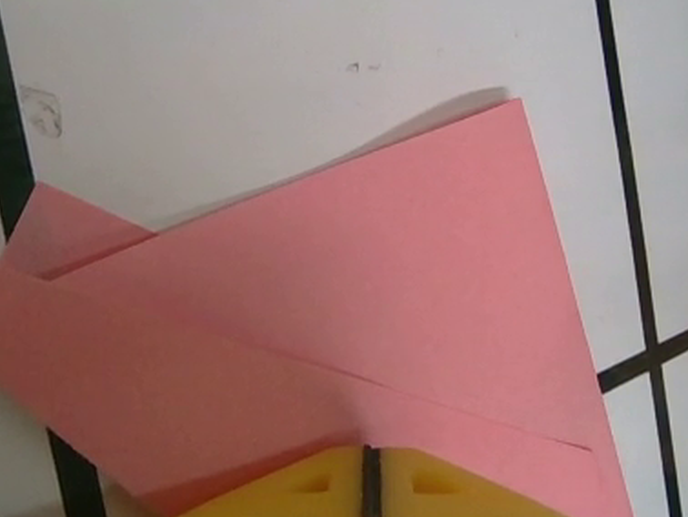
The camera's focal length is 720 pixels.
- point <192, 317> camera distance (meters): 0.083
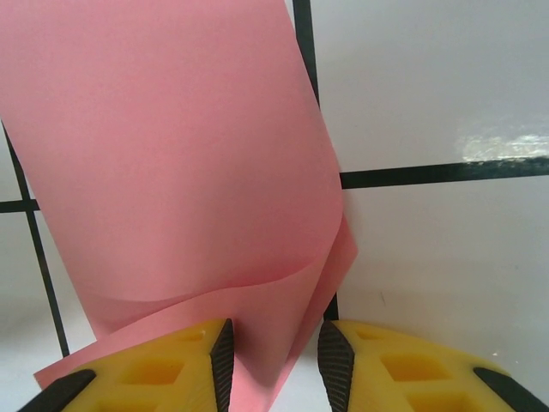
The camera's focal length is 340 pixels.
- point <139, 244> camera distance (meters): 0.103
